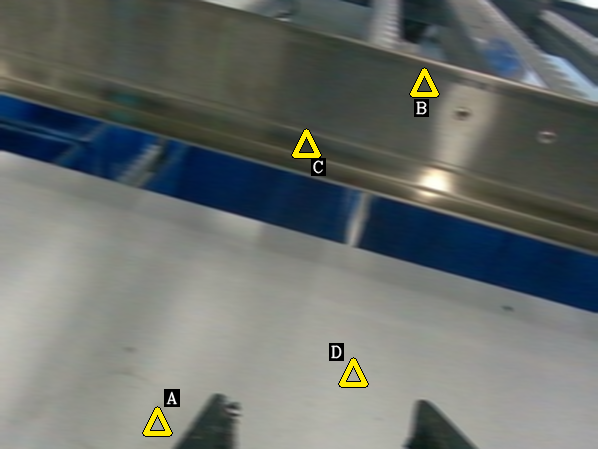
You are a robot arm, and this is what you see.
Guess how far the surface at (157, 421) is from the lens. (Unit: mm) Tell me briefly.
The surface at (157, 421) sits about 348 mm away.
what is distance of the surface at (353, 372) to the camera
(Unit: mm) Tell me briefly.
413 mm, roughly.
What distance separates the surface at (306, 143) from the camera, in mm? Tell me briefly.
Around 431 mm.
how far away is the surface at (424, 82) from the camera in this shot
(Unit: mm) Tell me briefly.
I'd estimate 399 mm.
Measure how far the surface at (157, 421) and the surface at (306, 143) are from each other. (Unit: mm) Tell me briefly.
Roughly 212 mm.
